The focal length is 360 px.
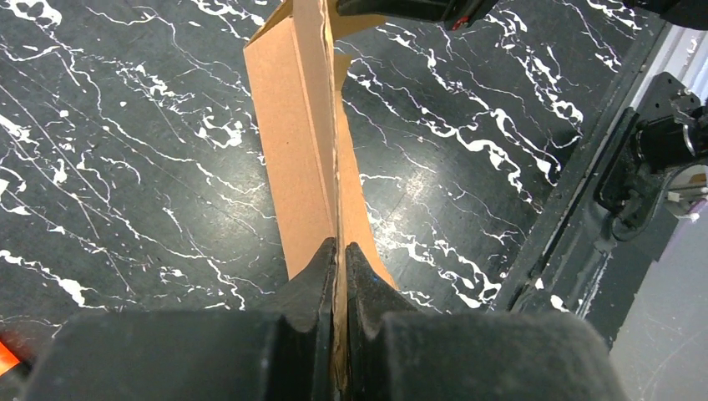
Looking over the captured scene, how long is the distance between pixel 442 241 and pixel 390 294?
0.997 feet

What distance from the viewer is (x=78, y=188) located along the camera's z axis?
0.31 m

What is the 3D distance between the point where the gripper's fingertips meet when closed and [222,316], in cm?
11.7

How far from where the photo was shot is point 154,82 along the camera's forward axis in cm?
33.4

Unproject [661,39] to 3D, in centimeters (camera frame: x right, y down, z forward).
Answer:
(41.2, -21.5, 46.7)

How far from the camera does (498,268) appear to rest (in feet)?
1.28

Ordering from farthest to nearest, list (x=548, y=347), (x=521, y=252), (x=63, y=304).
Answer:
(x=521, y=252)
(x=63, y=304)
(x=548, y=347)

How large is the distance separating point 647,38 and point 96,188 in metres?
0.66

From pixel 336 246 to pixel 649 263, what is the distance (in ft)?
1.56

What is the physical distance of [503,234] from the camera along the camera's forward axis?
0.40 m

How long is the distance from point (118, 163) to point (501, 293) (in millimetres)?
402

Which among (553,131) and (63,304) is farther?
(553,131)

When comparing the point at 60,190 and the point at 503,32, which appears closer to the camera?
the point at 60,190

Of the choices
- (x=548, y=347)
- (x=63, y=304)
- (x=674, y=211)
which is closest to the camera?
(x=548, y=347)

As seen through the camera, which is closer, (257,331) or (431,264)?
(257,331)

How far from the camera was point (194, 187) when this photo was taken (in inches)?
13.14

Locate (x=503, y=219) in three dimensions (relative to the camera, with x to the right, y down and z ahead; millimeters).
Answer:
(172, 17, 396)

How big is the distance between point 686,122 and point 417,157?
0.29 meters

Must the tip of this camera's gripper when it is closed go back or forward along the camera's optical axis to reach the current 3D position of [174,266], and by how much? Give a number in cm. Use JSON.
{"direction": "forward", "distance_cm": 17.5}

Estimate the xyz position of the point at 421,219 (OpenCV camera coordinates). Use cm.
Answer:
(7.7, 1.6, 37.6)

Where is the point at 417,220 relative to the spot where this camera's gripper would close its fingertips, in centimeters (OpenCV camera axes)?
(7.5, 0.0, 22.6)

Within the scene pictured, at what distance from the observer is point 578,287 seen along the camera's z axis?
40.9 centimetres

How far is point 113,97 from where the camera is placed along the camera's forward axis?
0.33 metres

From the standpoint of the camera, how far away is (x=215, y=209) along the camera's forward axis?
0.34 meters

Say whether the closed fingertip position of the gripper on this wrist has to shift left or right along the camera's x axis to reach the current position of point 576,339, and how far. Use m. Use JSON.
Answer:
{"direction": "right", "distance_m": 0.023}

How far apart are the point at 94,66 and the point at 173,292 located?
0.715ft

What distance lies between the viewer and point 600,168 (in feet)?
1.41
